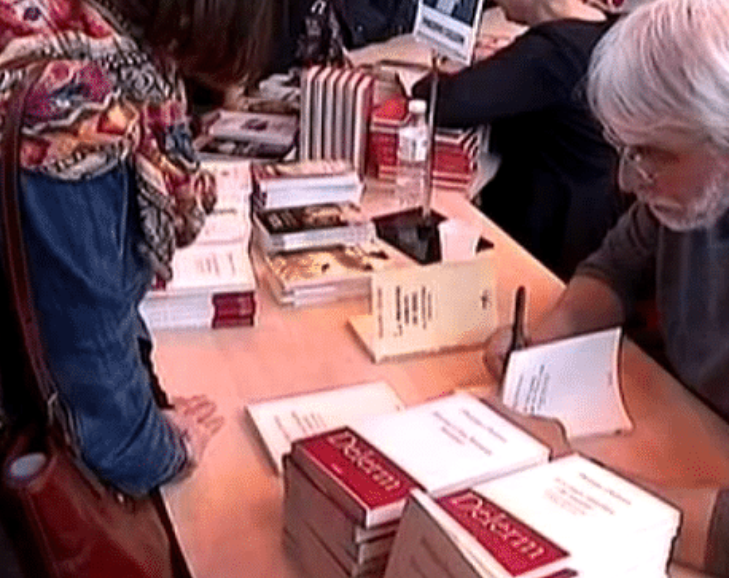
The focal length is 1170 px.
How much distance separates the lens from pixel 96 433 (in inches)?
44.6

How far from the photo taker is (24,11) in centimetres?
104

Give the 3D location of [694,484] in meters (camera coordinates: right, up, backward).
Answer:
(0.38, -0.23, -1.35)

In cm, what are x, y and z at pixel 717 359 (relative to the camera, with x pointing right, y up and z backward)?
(46, -9, -150)

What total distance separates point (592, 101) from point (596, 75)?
1.3 inches

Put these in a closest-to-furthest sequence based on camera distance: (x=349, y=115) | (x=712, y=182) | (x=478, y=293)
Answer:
1. (x=712, y=182)
2. (x=478, y=293)
3. (x=349, y=115)

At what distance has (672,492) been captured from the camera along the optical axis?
1.24 m

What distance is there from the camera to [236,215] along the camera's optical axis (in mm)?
1865

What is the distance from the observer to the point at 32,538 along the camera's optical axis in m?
1.05

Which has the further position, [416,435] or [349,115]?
[349,115]

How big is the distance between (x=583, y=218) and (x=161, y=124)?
60.8 inches

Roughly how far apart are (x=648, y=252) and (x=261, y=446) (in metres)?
0.71

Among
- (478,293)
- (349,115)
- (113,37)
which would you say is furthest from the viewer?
(349,115)

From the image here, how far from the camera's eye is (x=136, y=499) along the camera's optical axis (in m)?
1.21

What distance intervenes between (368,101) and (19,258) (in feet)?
4.08

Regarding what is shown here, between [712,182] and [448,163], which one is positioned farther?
[448,163]

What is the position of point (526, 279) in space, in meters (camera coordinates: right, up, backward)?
(0.26, 0.02, -1.87)

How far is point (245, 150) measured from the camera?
2249 millimetres

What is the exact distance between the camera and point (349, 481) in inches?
41.7

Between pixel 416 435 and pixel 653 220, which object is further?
pixel 653 220

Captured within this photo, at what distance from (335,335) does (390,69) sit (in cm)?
131

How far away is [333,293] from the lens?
1757mm

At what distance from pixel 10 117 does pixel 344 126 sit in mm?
1227
